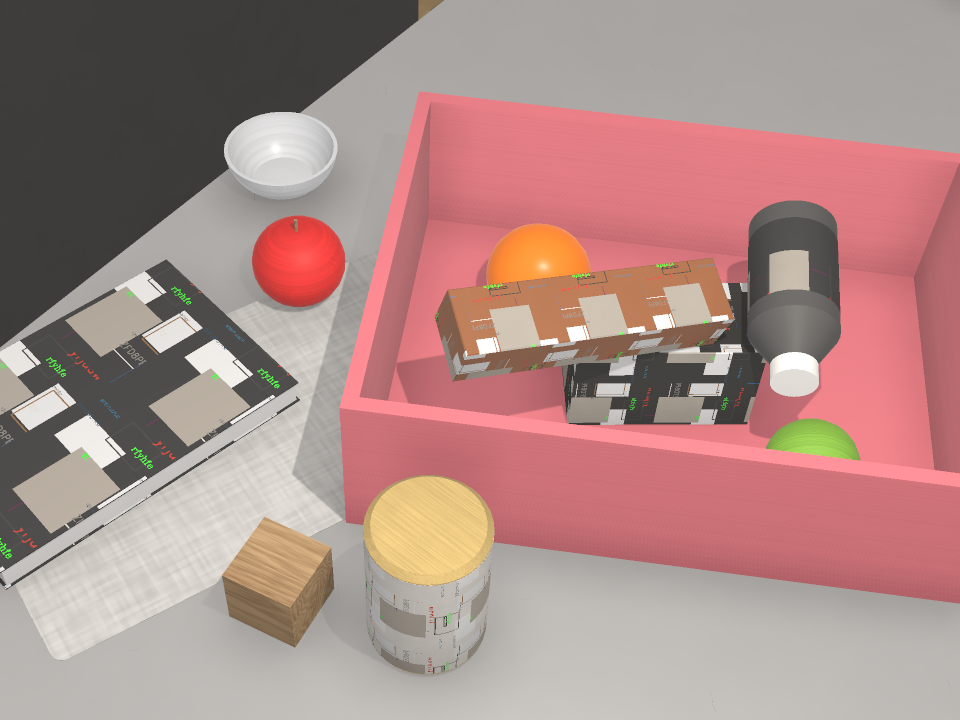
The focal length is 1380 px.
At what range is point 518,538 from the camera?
89.4 centimetres

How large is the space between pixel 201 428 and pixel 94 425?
7.1 cm

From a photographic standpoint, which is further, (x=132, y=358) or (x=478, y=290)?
(x=132, y=358)

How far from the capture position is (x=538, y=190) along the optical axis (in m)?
1.05

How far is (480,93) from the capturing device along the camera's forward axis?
120.2 centimetres

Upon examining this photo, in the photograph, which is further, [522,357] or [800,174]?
[800,174]

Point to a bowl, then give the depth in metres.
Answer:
(281, 154), 1.131 metres

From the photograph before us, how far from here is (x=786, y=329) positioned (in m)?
0.87

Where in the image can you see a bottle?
(793, 292)

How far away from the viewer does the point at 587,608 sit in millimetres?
872

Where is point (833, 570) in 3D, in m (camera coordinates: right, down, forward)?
(0.224, 0.133, 0.876)

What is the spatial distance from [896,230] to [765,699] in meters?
0.39

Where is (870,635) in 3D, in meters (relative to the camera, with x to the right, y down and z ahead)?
(0.245, 0.173, 0.868)

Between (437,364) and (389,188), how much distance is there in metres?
0.19

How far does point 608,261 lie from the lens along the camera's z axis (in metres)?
1.07

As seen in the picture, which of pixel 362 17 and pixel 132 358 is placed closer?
pixel 132 358

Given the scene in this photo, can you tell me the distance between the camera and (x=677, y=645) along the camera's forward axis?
2.813ft

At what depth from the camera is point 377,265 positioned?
0.89 m

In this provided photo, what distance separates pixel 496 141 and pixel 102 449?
0.36 meters
